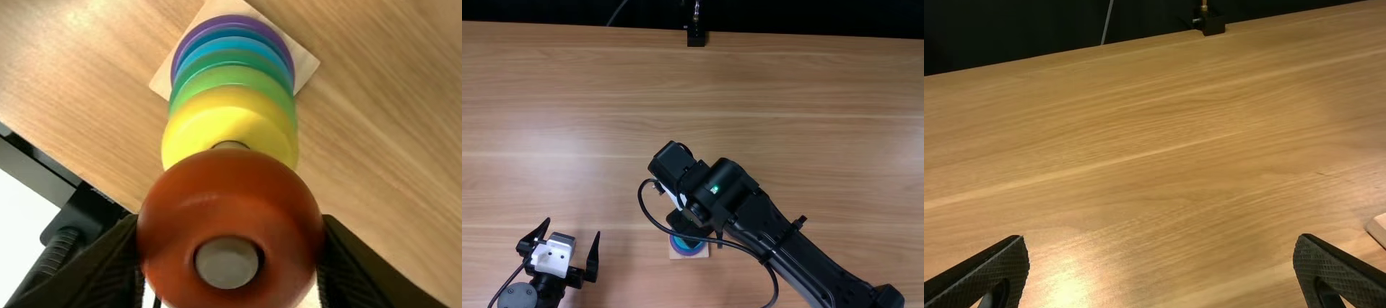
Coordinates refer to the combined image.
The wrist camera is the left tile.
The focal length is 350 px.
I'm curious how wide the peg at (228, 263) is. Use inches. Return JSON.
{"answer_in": 0.5}
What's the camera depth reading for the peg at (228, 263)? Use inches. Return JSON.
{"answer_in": 2.9}
